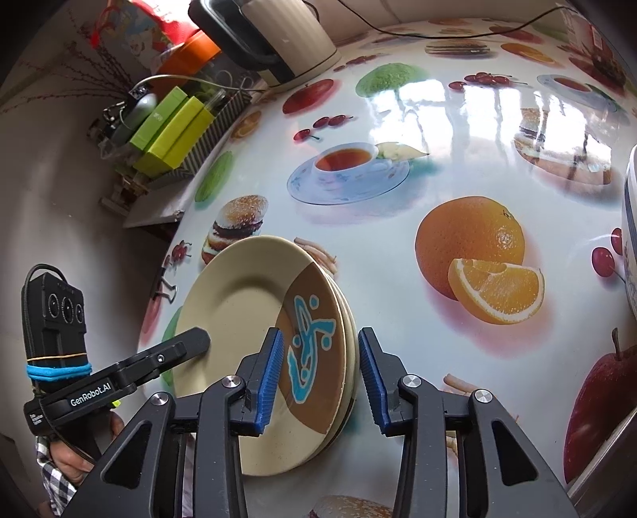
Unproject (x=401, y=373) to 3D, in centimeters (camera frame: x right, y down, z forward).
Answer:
(3.1, 3.8, 8.0)

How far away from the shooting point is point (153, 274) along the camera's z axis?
911 mm

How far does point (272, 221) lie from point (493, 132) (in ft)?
0.637

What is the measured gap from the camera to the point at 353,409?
4.52 inches

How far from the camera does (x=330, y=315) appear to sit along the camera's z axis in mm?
107

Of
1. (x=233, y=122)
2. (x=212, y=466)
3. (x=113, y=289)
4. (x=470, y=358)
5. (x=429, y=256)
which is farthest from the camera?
(x=113, y=289)

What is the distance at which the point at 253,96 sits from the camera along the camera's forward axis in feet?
1.406

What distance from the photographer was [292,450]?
9.5cm

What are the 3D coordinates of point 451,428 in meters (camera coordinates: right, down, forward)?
(0.046, 0.054, 0.062)

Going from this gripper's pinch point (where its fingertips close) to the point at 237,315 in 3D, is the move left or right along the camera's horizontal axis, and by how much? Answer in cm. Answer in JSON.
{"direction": "left", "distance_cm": 5.4}

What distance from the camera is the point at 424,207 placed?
13.6cm

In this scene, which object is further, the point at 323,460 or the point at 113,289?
the point at 113,289

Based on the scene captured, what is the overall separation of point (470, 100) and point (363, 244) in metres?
0.167

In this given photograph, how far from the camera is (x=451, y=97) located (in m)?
0.153

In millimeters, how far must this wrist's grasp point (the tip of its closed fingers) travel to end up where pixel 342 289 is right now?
33

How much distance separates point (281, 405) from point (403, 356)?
6.7 centimetres

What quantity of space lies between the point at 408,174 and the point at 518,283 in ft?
0.329

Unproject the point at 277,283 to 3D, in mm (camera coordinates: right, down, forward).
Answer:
(-23, 7, 136)

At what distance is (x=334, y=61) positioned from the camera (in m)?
0.292

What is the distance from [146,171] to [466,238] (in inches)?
27.42

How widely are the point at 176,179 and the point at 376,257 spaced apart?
1.533 feet

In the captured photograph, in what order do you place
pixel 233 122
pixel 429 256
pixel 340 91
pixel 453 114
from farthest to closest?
pixel 233 122 → pixel 340 91 → pixel 453 114 → pixel 429 256

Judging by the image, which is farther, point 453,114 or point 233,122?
point 233,122

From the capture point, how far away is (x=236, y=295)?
156 millimetres

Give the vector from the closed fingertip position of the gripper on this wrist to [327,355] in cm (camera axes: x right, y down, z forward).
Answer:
(0.3, 0.1, -2.6)

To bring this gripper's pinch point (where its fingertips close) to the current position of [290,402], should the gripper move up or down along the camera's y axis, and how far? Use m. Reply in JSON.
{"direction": "down", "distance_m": 0.029}

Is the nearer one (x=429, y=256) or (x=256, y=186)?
(x=429, y=256)
